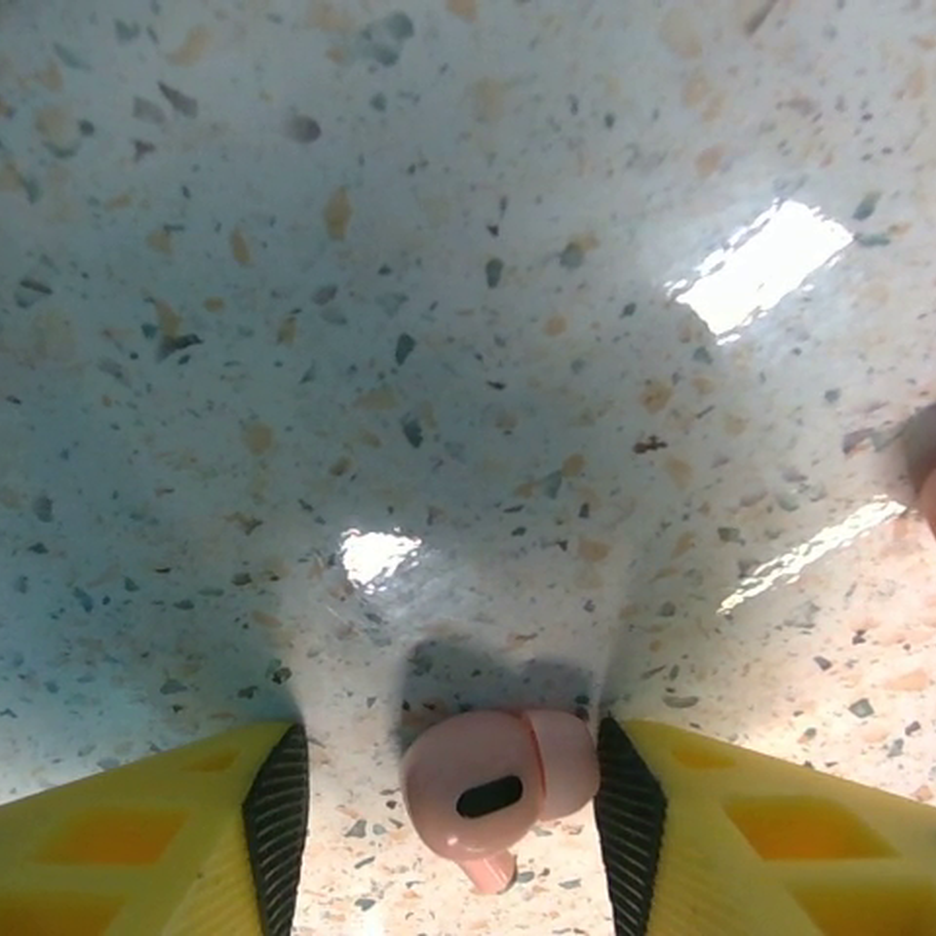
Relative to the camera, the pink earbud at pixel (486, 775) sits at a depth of 0.079 meters.
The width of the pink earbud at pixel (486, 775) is 0.020 meters.
